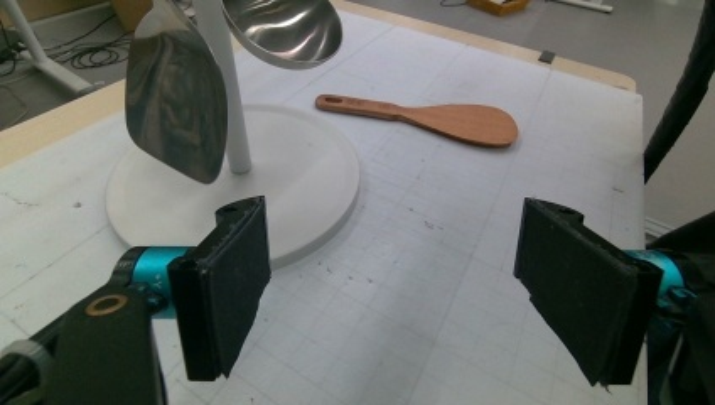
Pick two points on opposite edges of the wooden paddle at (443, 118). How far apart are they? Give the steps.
Actual size ≈ 21.8 cm
Edges: (318, 98), (516, 131)
Apparent size = √((516 - 318)² + (131 - 98)²) = 201 px
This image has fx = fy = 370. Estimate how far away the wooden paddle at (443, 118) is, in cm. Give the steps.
Distance = focal length × actual size / apparent size = 370 × 21.8 / 201 = 40.1 cm
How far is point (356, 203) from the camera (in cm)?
31.3
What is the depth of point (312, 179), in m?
0.315
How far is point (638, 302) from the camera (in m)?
0.066
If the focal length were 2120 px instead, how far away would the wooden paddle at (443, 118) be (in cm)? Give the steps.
Distance = focal length × actual size / apparent size = 2120 × 21.8 / 201 = 229.9 cm
